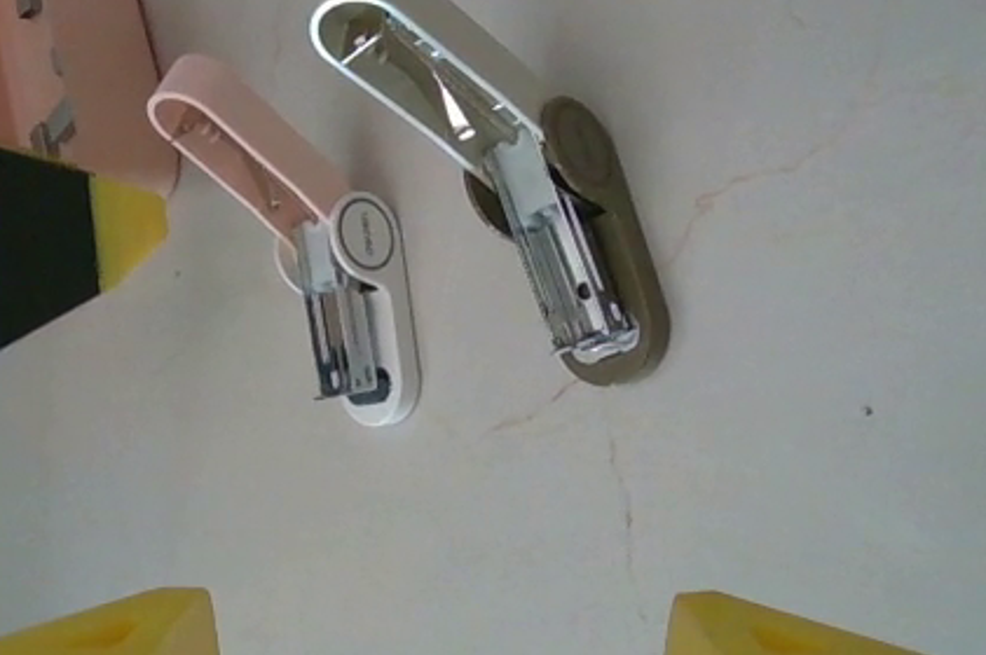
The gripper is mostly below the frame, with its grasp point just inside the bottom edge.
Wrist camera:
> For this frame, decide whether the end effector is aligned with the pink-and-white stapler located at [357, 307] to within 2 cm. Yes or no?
No
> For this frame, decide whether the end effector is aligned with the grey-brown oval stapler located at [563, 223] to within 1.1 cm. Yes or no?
No
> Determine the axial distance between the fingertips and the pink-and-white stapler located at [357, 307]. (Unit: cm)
16.2 cm
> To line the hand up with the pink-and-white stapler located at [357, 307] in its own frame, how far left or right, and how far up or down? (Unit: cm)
2.3 cm left, 4.5 cm down
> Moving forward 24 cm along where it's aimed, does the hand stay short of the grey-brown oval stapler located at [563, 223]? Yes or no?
No
